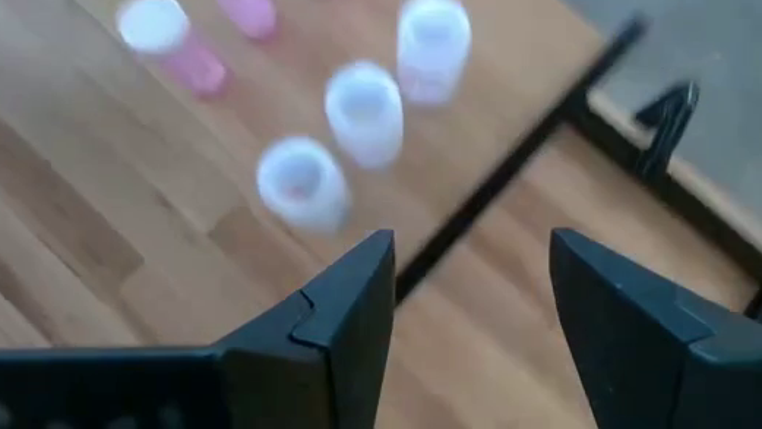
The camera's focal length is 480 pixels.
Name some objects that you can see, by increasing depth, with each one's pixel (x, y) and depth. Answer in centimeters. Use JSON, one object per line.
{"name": "white plastic cup", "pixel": [363, 104], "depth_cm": 20.3}
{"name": "black metal bar", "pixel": [439, 245], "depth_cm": 25.2}
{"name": "black metal bar", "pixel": [670, 114], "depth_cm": 39.4}

